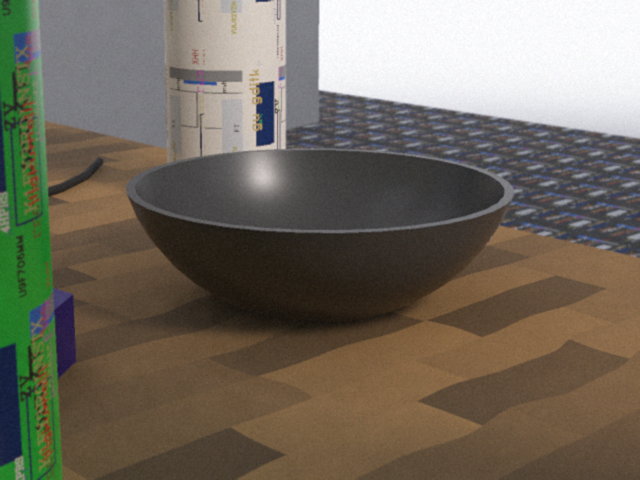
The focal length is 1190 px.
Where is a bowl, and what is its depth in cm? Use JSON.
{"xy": [319, 201], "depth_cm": 44.9}
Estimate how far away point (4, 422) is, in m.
0.222
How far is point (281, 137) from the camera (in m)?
0.530
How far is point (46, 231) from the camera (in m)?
0.230
